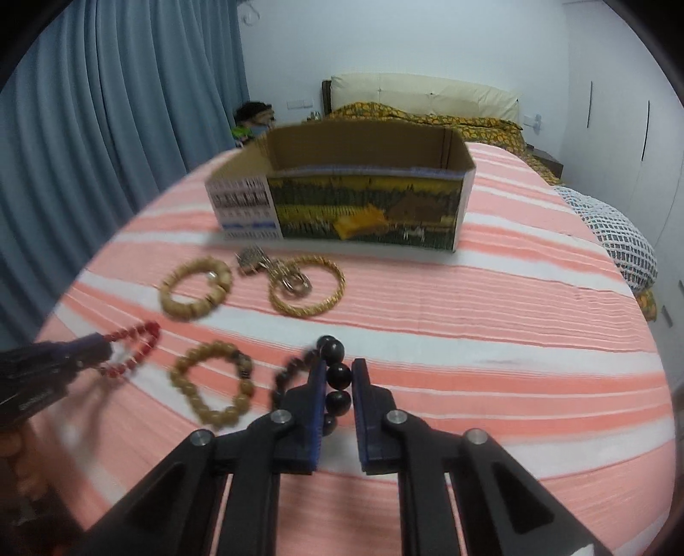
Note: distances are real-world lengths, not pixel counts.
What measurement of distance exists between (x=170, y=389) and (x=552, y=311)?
299 millimetres

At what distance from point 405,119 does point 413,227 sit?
1.822 m

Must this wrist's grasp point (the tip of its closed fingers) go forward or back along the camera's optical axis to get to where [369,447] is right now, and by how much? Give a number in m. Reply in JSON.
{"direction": "back", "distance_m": 0.066}

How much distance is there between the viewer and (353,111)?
1.533 m

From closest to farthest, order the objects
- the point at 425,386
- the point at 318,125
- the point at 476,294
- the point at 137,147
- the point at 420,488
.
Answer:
1. the point at 420,488
2. the point at 425,386
3. the point at 476,294
4. the point at 318,125
5. the point at 137,147

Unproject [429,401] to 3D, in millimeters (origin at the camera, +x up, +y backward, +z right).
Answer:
(-61, -134, 52)

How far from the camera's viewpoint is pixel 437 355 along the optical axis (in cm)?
15.4

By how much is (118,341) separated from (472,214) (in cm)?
39.4

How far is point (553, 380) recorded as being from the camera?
12.4 centimetres

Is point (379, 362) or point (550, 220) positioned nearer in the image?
point (379, 362)

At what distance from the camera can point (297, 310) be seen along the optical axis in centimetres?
18.6

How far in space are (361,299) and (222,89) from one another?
2.170m

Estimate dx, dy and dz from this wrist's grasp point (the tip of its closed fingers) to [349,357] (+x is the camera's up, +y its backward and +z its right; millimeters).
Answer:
(-2, -31, 6)

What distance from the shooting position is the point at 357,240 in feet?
0.773

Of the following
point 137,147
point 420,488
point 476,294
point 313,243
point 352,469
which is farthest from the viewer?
point 137,147

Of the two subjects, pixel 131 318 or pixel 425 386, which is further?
pixel 131 318

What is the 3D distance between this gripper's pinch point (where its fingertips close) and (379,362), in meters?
0.036

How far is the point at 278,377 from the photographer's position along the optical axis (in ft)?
0.488

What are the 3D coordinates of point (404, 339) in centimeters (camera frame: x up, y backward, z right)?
(-2.9, -16.5, 4.3)

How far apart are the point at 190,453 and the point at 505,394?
16.1cm

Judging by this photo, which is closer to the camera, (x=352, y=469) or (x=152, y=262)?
(x=352, y=469)

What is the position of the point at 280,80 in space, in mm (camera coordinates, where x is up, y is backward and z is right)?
(1807, -1624, -482)

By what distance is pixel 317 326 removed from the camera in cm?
17.9

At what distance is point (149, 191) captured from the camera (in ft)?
3.447

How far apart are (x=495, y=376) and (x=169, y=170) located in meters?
1.670

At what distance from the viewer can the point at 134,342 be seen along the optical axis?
179 millimetres

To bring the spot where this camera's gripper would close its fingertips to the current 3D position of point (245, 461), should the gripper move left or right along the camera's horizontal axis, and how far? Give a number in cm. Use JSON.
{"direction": "left", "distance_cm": 2.4}
